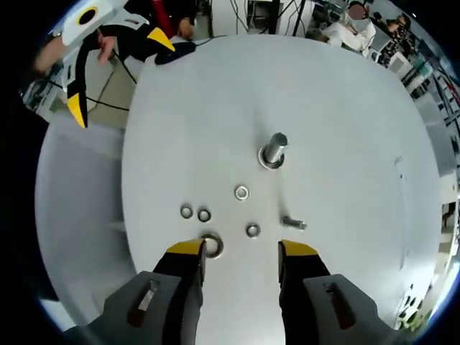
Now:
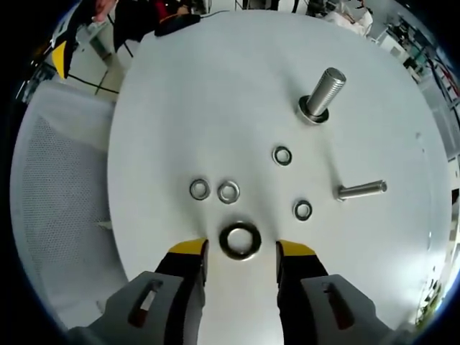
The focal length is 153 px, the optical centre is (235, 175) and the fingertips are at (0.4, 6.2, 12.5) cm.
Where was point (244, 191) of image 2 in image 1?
[214, 215]
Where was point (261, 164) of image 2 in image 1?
[226, 198]
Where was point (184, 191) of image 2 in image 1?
[176, 212]
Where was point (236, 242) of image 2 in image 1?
[208, 246]
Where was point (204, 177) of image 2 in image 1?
[189, 204]
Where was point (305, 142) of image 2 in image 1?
[262, 182]
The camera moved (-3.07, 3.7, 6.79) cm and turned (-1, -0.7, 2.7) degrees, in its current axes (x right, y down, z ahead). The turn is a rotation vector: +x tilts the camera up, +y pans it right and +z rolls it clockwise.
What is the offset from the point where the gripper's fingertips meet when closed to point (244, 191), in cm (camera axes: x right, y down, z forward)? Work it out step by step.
Match in image 1: (214, 215)
Lens distortion: small
Corrected for the turn = (214, 215) rotated by (1, 0.7, -2.7) degrees = (218, 213)
Shift in x = 218 - 244 = -26 px
Pixels from centre = 218 - 235 = -17 px
Depth = (focal length * move right - pixels from centre * move ahead) / shift = (153 * (-3.07) - (-17) * 6.79) / (-26) = (-469.71 - (-115.43)) / (-26) = -354.28 / (-26) = 13.6 cm
Right of the camera = (x - centre x) * depth / focal length = (244 - 235) * 13.6 / 153 = 0.8 cm
Down from the camera = (y - centre y) * depth / focal length = (191 - 175) * 13.6 / 153 = 1.4 cm
Offset = (right, down, depth) - fingertips = (0.8, 1.4, 13.6) - (0.4, 6.2, 12.5) = (0.4, -4.8, 1.1) cm
Would the fingertips close on that exact spot? no
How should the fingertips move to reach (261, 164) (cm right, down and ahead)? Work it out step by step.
Match in image 1: (226, 198)
Lens distortion: small
Corrected for the turn = (226, 198) rotated by (1, 0.7, -2.7) degrees = (229, 196)
Shift in x = 229 - 261 = -32 px
Pixels from centre = 229 - 235 = -6 px
Depth = (focal length * move right - pixels from centre * move ahead) / shift = (153 * (-3.07) - (-6) * 6.79) / (-32) = (-469.71 - (-40.74)) / (-32) = -428.97 / (-32) = 13.4 cm
Right of the camera = (x - centre x) * depth / focal length = (261 - 235) * 13.4 / 153 = 2.3 cm
Down from the camera = (y - centre y) * depth / focal length = (164 - 175) * 13.4 / 153 = -1.0 cm
Offset = (right, down, depth) - fingertips = (2.3, -1.0, 13.4) - (0.4, 6.2, 12.5) = (1.9, -7.2, 0.9) cm
Would the fingertips close on that exact spot? no
